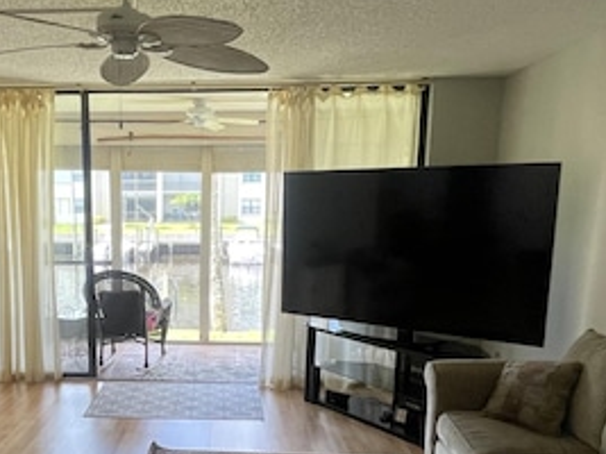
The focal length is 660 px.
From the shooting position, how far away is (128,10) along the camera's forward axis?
2.63 meters

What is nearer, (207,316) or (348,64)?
(348,64)

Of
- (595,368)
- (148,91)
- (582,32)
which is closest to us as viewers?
(595,368)

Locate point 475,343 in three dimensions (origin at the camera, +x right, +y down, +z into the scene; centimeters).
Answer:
(121, 88, 507)

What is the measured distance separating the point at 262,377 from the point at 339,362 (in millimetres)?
726

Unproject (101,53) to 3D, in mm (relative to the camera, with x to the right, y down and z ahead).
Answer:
(-1295, -1070, 4229)

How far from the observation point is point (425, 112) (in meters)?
5.56

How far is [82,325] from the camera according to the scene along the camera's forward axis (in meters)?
5.57

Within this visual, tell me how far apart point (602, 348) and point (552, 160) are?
1.64m

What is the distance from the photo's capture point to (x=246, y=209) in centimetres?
719

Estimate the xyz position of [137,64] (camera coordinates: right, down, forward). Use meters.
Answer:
(-0.72, -0.67, 2.87)

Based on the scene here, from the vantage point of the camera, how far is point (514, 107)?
5.35 metres

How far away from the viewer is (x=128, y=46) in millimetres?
2692

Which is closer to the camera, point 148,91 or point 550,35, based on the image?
point 550,35

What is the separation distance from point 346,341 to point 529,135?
192cm

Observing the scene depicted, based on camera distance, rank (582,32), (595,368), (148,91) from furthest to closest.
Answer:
(148,91) > (582,32) > (595,368)

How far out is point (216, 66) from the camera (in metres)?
3.09

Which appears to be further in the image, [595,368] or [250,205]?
[250,205]

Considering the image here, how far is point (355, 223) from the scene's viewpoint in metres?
4.72

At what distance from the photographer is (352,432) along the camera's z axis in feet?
14.7

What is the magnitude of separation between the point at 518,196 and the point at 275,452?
2028 millimetres

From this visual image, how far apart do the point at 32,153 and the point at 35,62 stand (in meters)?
1.03

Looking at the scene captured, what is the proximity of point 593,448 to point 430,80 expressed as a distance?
320 cm
